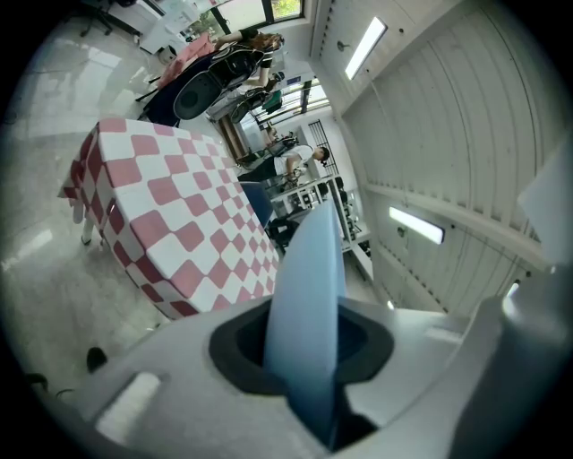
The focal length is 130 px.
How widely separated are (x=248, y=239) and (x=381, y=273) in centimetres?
471.4

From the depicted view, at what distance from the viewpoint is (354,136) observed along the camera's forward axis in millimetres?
2951

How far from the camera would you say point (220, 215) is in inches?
18.70

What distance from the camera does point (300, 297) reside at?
0.084 metres

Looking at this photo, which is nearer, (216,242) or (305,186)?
(216,242)

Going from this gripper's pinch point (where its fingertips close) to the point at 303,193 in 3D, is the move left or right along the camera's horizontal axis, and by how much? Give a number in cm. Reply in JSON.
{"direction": "right", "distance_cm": 23.8}

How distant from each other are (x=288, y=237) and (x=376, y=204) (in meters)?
2.581

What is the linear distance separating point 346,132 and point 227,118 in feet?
9.575

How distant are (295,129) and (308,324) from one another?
6938mm

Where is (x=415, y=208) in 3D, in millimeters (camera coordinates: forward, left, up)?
(1872, -2137, 337)

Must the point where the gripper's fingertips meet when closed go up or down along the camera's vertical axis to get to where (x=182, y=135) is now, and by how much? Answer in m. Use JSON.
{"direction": "up", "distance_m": 0.385}

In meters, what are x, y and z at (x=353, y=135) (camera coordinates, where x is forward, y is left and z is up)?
(2.953, -1.555, 2.391)

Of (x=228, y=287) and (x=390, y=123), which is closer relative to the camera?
(x=228, y=287)

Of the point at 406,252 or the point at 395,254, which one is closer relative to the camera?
the point at 406,252

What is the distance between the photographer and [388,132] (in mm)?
1810

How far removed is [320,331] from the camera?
0.221 ft

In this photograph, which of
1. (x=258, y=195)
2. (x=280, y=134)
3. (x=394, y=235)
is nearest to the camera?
(x=258, y=195)

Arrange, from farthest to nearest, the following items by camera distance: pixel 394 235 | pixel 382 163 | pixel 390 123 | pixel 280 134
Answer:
pixel 280 134
pixel 394 235
pixel 382 163
pixel 390 123

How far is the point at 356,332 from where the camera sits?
6.1 centimetres

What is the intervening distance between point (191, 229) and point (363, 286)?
5227 mm

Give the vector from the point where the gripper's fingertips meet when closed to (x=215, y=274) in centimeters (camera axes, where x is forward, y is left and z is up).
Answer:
(24.6, 23.8, -8.6)

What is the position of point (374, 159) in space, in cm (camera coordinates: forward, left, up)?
(260.5, -184.2, 155.6)

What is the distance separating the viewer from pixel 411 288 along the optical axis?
7.582 feet

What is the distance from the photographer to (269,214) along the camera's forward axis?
1097mm

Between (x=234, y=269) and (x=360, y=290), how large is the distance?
499.8 centimetres

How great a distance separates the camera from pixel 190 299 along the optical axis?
0.816 ft

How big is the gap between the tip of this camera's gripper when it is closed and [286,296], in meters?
0.025
